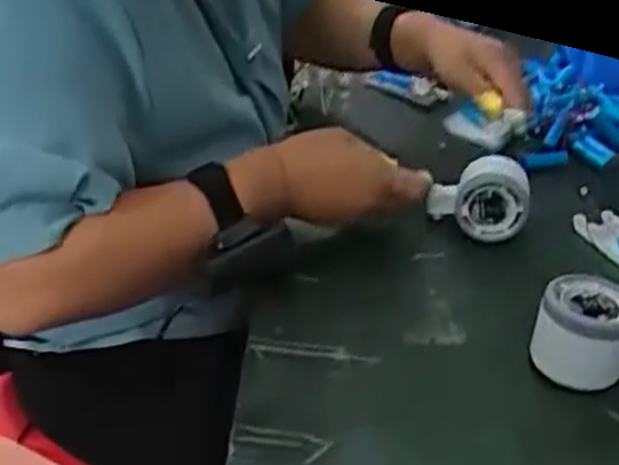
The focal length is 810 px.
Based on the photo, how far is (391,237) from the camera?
2.478ft

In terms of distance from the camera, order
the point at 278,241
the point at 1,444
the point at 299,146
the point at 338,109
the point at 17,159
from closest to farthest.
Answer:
1. the point at 1,444
2. the point at 17,159
3. the point at 278,241
4. the point at 299,146
5. the point at 338,109

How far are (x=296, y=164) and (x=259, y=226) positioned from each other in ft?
0.333

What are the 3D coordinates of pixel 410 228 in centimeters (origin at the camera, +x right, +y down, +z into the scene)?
(9.2, -0.4, 74.6)

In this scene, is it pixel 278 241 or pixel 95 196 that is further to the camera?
pixel 278 241

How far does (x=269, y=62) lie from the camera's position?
964 mm

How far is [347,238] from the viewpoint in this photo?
2.441 ft

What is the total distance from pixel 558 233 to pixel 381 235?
18.2 centimetres

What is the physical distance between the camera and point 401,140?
4.378 feet

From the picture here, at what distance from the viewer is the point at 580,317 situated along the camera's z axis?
1.784 feet

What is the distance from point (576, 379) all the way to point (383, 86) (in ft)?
2.442

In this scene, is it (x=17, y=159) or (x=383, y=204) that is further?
(x=383, y=204)

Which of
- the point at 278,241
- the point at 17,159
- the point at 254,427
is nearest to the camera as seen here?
the point at 254,427

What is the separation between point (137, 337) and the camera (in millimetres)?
763

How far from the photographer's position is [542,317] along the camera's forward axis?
55.7cm

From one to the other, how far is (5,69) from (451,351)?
36.3 centimetres

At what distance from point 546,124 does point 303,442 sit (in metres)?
0.728

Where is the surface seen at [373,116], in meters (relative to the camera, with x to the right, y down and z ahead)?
(0.100, -0.181, 1.272)

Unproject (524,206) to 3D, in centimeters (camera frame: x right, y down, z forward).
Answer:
(19.5, -2.3, 73.8)

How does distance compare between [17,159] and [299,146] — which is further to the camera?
[299,146]

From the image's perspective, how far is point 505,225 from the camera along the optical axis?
0.746m

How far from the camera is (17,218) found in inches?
21.89

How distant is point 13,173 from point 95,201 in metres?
0.060
